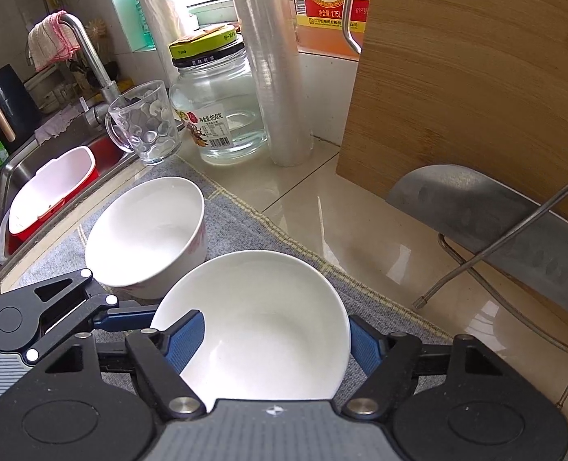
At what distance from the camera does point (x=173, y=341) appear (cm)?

10 centimeters

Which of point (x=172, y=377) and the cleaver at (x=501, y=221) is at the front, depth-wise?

Point (x=172, y=377)

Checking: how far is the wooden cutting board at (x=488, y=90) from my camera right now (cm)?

12 centimeters

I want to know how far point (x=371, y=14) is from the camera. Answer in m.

0.15 meters

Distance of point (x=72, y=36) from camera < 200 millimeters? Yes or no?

No

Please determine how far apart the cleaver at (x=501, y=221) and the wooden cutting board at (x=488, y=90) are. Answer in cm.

7 centimeters

